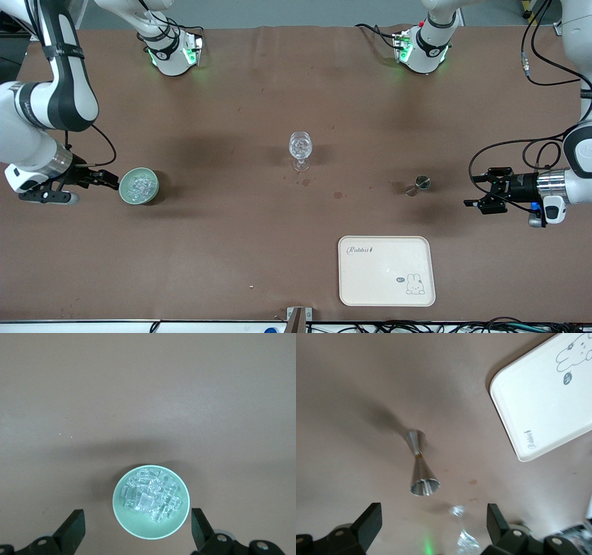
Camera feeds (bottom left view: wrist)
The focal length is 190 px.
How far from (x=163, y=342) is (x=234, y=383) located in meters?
0.156

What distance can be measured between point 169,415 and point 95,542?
30.5cm

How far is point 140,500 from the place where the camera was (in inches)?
13.92

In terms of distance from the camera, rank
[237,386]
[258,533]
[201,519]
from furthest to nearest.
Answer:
[258,533]
[237,386]
[201,519]

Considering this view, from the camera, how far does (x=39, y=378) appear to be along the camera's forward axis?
365 millimetres

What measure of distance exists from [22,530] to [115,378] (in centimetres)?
37.1

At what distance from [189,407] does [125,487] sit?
19.3 centimetres

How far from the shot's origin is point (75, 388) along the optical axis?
36.5cm

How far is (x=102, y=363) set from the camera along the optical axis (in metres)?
0.358

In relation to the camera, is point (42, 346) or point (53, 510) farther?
point (53, 510)

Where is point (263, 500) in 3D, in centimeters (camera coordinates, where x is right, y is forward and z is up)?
(23.2, 37.0, -11.4)

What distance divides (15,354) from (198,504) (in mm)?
465

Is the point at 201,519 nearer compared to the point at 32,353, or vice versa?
the point at 201,519

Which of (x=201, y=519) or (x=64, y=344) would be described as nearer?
(x=201, y=519)

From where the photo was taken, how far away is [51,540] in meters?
0.106

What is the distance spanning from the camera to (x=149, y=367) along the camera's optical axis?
1.167 ft

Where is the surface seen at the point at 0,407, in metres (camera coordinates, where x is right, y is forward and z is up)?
(-0.294, 0.373, 0.073)

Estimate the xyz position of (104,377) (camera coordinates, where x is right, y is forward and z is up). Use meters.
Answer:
(-0.084, 0.360, 0.129)

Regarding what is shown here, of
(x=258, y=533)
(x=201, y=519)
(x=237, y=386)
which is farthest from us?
(x=258, y=533)

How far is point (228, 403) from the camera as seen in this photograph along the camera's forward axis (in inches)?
14.03

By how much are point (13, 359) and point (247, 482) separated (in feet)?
1.705

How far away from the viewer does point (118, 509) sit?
1.111ft

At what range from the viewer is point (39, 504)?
0.388 m
